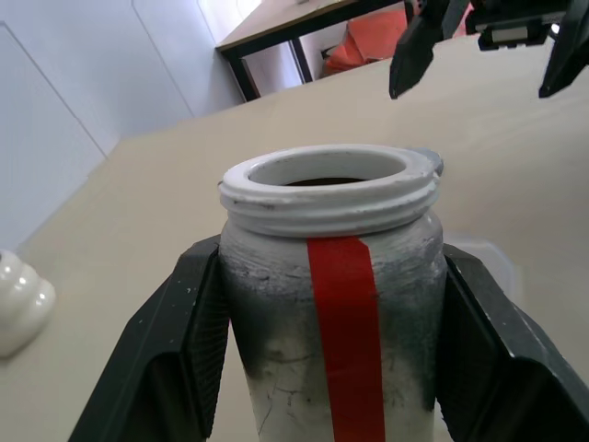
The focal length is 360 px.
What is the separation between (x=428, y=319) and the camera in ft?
0.222

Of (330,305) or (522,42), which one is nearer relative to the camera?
(330,305)

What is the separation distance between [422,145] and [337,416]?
14.33 inches

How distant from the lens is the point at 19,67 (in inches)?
23.80

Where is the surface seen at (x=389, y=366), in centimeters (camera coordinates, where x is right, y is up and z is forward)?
(1.8, -2.7, 6.8)

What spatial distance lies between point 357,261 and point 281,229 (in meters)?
0.014

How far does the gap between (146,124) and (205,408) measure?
87.2 centimetres

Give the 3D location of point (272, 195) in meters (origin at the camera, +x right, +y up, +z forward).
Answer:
(-0.004, 0.004, 0.062)

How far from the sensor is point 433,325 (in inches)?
2.72

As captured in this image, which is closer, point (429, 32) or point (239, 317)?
point (239, 317)

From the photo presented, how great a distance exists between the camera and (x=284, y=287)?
0.064 metres

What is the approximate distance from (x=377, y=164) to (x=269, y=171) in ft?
0.082

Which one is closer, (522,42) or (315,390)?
(315,390)

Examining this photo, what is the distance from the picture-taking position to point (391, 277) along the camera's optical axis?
0.204 feet

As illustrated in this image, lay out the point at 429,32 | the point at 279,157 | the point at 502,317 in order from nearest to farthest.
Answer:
the point at 502,317 → the point at 279,157 → the point at 429,32

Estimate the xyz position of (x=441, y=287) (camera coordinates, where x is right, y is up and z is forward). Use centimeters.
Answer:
(2.8, -1.3, 6.9)

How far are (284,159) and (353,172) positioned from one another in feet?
0.055

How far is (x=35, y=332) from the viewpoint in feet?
1.211

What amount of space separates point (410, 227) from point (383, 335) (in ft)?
0.066

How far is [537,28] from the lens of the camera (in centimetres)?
21.3

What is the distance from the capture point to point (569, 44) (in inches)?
6.18

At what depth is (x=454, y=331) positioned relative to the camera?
0.225 ft

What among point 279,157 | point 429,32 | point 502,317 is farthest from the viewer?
point 429,32
